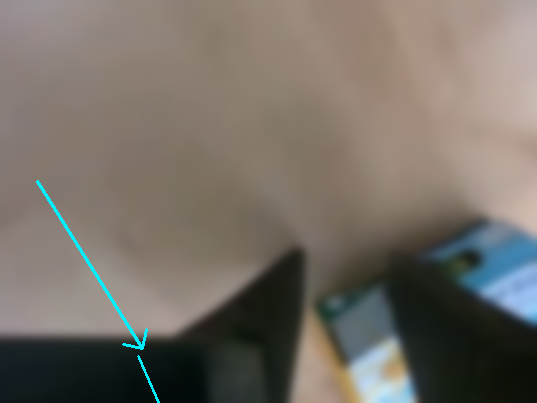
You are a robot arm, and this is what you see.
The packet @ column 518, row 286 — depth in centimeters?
11.1 centimetres
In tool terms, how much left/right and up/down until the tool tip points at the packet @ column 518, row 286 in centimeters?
right: 5.0 centimetres, down: 0.8 centimetres
